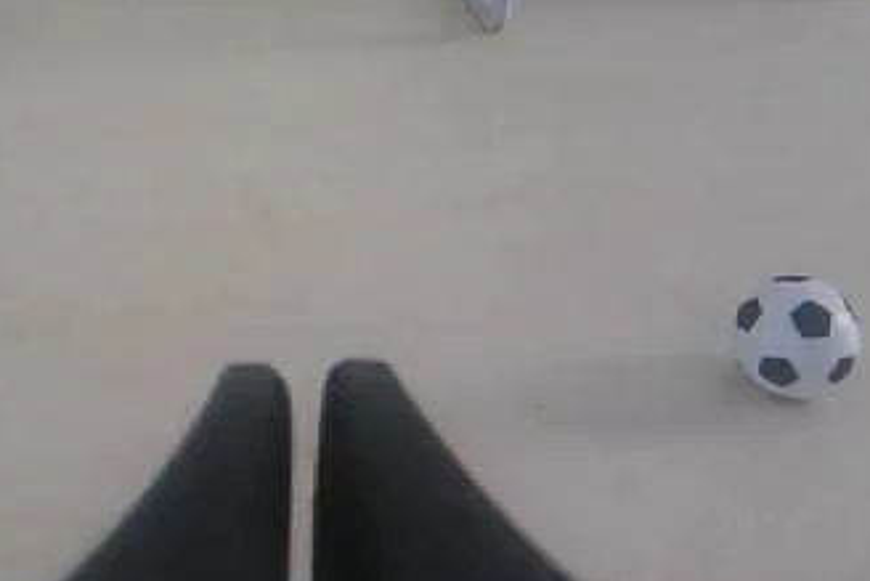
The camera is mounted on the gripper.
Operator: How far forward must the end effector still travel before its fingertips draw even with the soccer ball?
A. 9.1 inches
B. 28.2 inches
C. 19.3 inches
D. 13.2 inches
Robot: A.
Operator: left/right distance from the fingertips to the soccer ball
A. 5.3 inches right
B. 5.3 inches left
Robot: A.
